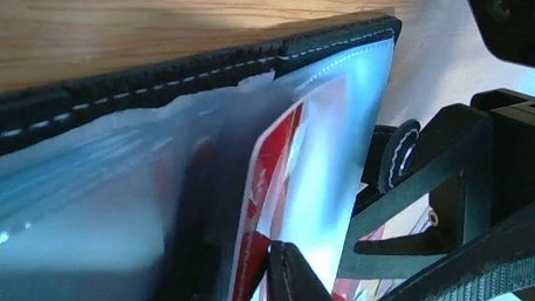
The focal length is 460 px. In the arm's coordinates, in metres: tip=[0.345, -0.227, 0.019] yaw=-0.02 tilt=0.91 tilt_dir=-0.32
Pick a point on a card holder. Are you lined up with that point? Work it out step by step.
Card holder: pixel (34, 213)
Spot straight below the gripper: (242, 266)
Offset right in the picture ≈ -0.030 m
Offset up in the picture ≈ 0.042 m
Picture right, in the arm's axes = (cos(yaw), sin(yaw)) = (cos(-0.02), sin(-0.02)) = (1.000, -0.020)
Picture up, in the arm's axes = (-sin(yaw), cos(yaw)) = (0.020, 1.000)
Move = offset right * picture right + offset up * picture up = -0.030 * (1.000, -0.020) + 0.042 * (0.020, 1.000) = (-0.029, 0.043) m
Goal = tip + move = (0.345, -0.227) + (-0.029, 0.043) = (0.316, -0.184) m
Length of the move = sqrt((-0.029)^2 + 0.043^2) = 0.052 m
Lined up (within 0.02 m)? 0.052 >= 0.02, so no
